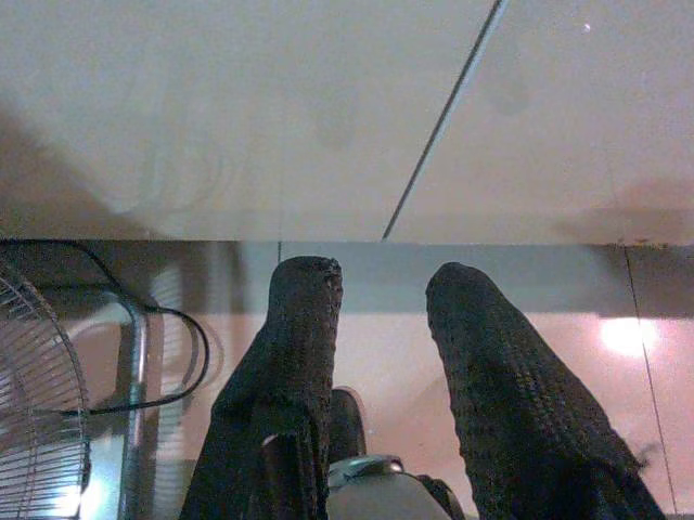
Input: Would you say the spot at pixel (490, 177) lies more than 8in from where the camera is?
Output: Yes
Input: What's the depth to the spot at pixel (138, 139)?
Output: ~0.333m
